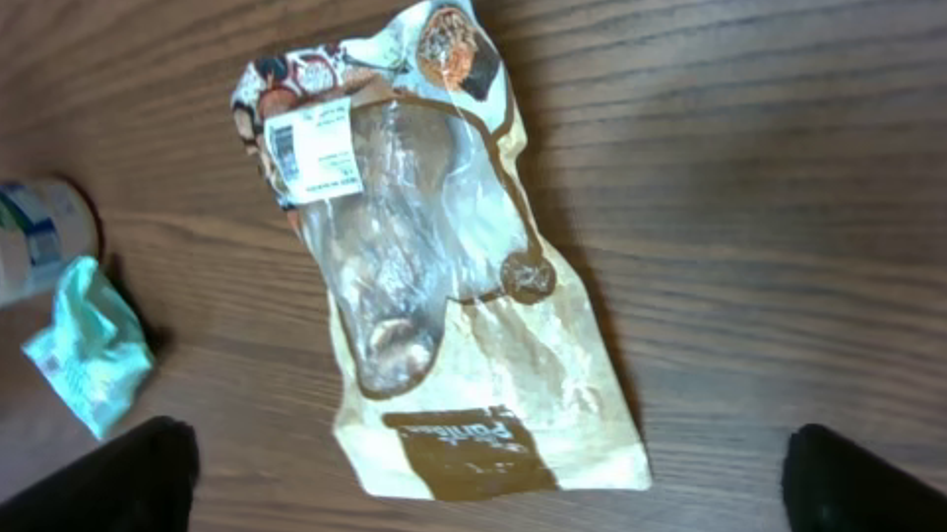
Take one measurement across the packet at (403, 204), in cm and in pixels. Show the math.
True size ≈ 21.5 cm
Edges: (343, 39), (507, 491)
Size in the image = √((507 - 343)² + (491 - 39)²) = 481 px
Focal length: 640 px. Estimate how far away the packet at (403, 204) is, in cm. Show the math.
Distance = focal length × true size / size in the image = 640 × 21.5 / 481 = 28.6 cm
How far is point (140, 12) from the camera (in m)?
0.325
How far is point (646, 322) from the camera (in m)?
0.263
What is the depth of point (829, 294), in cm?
23.3
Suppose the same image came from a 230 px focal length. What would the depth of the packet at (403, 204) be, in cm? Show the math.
Distance = focal length × true size / size in the image = 230 × 21.5 / 481 = 10.3 cm
